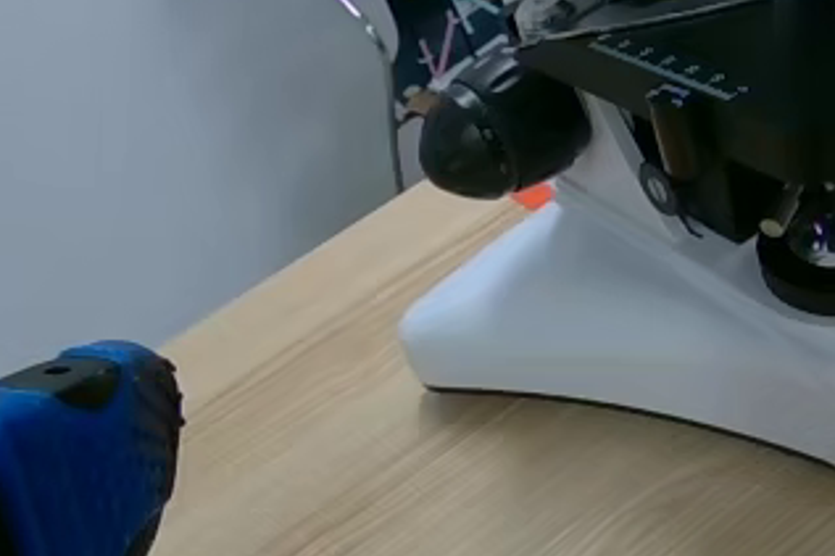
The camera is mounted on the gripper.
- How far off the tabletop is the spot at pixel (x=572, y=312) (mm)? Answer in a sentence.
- It's 54 millimetres up.
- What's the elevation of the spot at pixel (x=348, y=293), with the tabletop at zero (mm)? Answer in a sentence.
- It's 0 millimetres up.
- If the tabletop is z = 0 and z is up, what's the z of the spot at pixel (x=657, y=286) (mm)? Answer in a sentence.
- Its height is 62 millimetres.
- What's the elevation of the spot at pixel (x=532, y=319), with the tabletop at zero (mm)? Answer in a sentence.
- Its height is 51 millimetres.
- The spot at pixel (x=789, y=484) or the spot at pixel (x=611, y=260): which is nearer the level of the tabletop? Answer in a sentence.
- The spot at pixel (x=789, y=484) is lower.
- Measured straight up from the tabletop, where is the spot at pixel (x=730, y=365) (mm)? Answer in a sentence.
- Its height is 54 millimetres.
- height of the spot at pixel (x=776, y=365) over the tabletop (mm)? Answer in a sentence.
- Its height is 59 millimetres.
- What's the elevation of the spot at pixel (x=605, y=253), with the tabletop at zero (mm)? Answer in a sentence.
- It's 64 millimetres up.
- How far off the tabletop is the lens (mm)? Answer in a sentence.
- The camera is at 311 millimetres.
